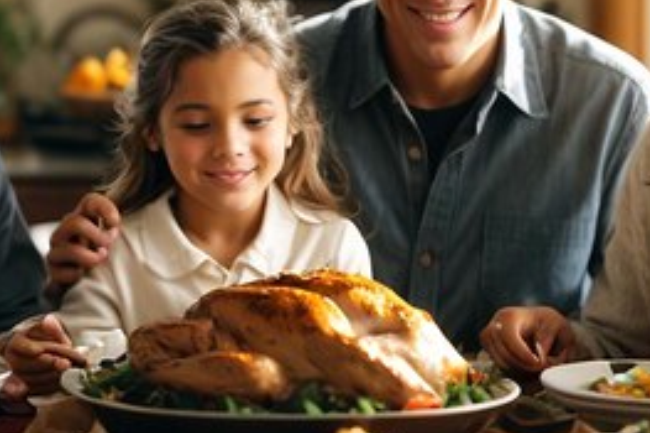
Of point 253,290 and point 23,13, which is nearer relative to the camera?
point 253,290

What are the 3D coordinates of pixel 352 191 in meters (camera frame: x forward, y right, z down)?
(3.40, 0.04, -0.04)

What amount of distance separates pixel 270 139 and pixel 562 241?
0.53 m

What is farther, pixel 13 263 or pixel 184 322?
pixel 13 263

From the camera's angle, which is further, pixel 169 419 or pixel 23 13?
pixel 23 13

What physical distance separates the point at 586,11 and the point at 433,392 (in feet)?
15.2

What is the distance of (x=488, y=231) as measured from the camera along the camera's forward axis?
11.0 feet

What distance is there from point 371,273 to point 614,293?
0.51m

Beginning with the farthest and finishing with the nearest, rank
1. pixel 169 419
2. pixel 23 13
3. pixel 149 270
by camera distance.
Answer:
pixel 23 13, pixel 149 270, pixel 169 419

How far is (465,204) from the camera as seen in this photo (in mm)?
3366

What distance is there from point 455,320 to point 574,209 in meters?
0.26

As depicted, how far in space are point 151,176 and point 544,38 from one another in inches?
28.2

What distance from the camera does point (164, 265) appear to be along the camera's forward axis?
121 inches

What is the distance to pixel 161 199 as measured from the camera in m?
3.18

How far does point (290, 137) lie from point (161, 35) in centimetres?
25

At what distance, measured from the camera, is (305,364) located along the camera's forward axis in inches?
83.0

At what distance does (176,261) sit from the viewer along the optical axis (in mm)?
3073

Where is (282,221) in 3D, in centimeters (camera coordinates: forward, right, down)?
(315, -6, 1)

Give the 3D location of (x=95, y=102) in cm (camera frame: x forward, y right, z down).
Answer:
(655, -71, -35)

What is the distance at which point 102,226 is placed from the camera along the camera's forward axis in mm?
2992

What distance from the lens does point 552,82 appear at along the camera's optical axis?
3458mm

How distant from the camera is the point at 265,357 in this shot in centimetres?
211

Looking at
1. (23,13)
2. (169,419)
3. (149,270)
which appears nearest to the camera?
(169,419)
